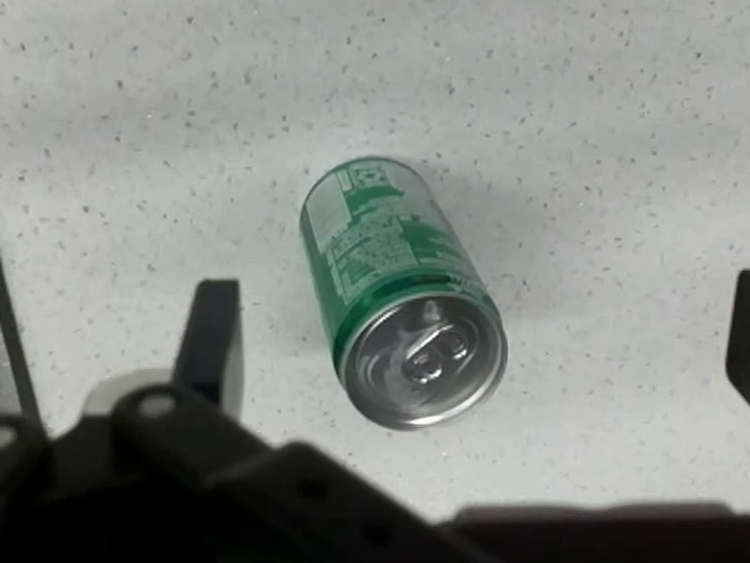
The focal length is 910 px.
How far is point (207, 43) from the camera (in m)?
0.337
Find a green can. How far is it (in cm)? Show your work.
Position in the image: (414, 331)
Edge pixels: (326, 330), (464, 253)
Size in the image = √((464 - 326)² + (330 - 253)²) = 158 px
True size ≈ 5.2 cm
Distance = focal length · true size / size in the image = 910 · 5.2 / 158 = 29.9 cm
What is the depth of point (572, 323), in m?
0.423
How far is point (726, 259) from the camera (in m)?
0.419
